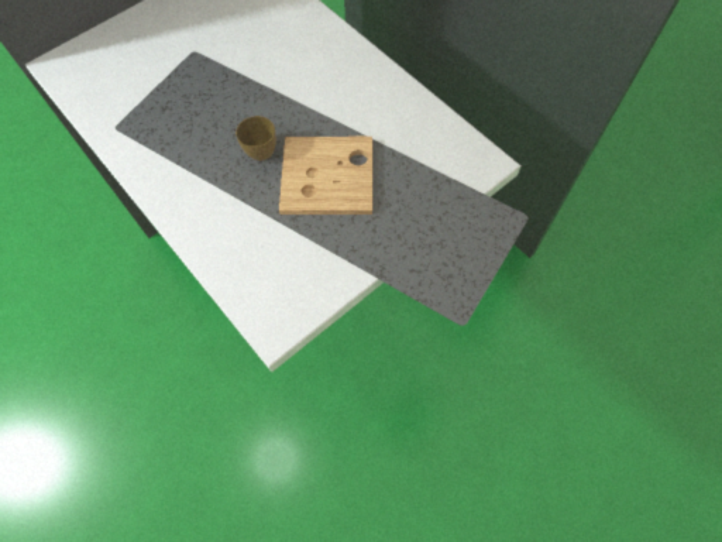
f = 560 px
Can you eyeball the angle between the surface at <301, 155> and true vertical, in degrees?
90 deg
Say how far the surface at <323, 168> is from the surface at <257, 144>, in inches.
5 inches
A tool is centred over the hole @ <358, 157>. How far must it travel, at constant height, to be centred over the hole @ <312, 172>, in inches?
3 inches
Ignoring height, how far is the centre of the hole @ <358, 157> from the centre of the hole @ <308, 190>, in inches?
4 inches
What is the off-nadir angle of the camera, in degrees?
26 deg
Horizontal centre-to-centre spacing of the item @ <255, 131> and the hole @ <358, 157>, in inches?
7 inches
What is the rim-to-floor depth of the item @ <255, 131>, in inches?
2 inches
